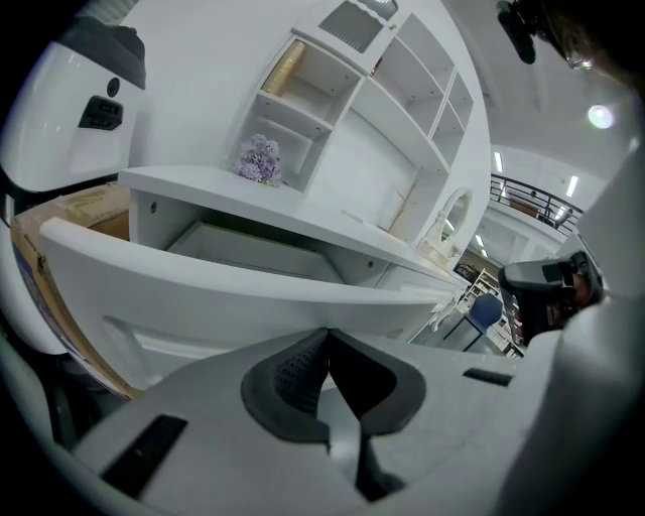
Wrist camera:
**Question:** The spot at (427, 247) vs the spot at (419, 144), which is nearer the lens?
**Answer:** The spot at (419, 144)

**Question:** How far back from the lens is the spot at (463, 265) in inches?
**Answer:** 84.6 inches

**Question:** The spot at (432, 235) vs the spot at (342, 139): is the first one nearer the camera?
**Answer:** Nope

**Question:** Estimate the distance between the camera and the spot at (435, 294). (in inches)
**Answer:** 17.6 inches

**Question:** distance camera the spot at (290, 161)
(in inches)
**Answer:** 23.9 inches

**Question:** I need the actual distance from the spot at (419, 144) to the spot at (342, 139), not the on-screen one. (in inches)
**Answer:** 15.5 inches

